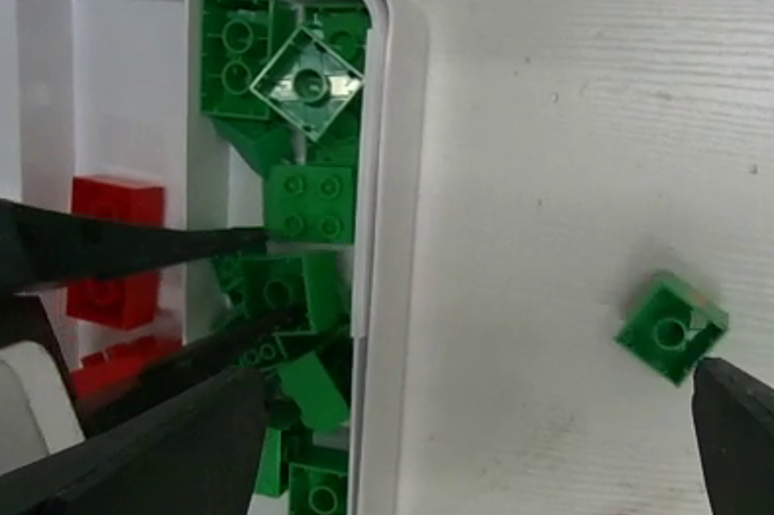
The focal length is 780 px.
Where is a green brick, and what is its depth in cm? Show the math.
Pixel: (672, 327)
Edges: (647, 362), (699, 293)
Size in the image = √((699 - 647)² + (362 - 293)²) = 86 px
True size ≈ 3.5 cm
Distance from the camera = focal length · true size / size in the image = 780 · 3.5 / 86 = 31.7 cm
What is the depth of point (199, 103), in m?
0.31
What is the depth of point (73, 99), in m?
0.35
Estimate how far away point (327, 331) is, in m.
0.32
